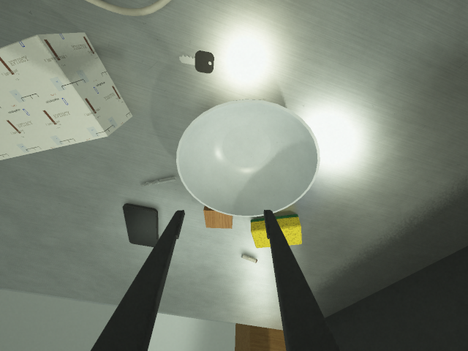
How far is it, along the gripper's heading, from the fingertips to the box at pixel (x=55, y=94), in inches?
Answer:
3.8
Is the key positioned to the left or right of the gripper in this frame?
Answer:
left
I want to know how far the drill bit is from the camera. Use inches.
Answer:
13.3
To grab the drill bit, do I steer left or right?
Answer:
left
Would the block at pixel (x=217, y=219) remain out ahead of the end effector after it moves 7.3in forward?
Answer:
no
How far apart sideways are the gripper tips and the box at pixel (x=55, y=94), and in what direction, in inches?
Answer:
6.9 left
